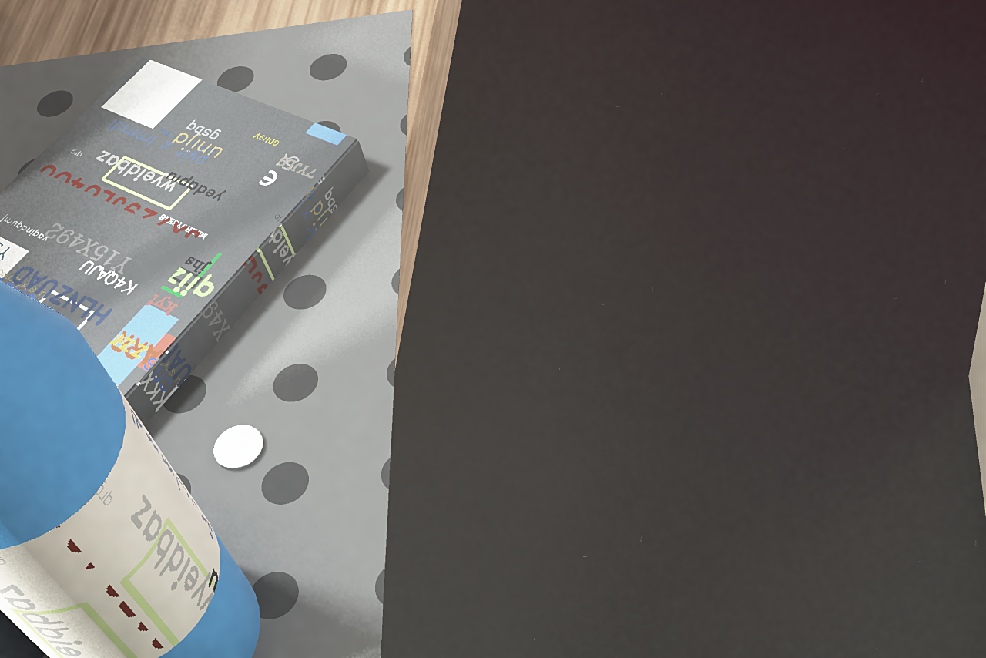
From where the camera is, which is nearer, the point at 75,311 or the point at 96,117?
the point at 75,311

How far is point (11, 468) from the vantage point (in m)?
0.316

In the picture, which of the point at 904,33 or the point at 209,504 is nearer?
the point at 209,504

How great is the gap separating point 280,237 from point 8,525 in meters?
0.215

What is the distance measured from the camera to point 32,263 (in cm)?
53.1

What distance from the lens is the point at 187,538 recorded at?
0.385 m

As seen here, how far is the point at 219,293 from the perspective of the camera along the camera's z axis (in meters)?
0.506

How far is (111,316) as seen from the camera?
0.507 meters

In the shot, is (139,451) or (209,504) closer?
(139,451)

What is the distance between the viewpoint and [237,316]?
51.9 centimetres

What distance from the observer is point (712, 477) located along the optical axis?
1.484m

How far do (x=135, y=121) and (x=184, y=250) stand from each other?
8.3 centimetres

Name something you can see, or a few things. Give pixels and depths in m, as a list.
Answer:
- coin (239, 448): 0.481 m

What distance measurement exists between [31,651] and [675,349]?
1213 millimetres

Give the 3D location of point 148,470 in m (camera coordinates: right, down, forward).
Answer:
(-0.091, 0.037, 0.362)

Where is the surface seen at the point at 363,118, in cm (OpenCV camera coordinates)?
(-5.5, -8.9, 57.7)

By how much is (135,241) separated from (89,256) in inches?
0.72

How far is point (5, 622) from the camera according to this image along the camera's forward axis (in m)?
0.424
